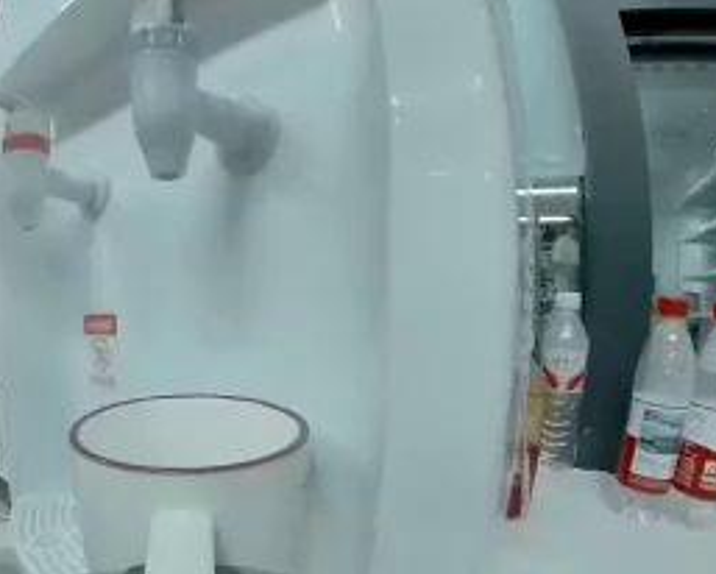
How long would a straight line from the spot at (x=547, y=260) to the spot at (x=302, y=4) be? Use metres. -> 0.763 m
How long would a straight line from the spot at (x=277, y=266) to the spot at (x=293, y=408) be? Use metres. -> 0.053 m
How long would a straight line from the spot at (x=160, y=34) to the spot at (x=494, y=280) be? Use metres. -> 0.127 m
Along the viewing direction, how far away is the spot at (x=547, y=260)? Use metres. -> 0.826 m
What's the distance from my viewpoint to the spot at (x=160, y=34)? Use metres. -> 0.124 m
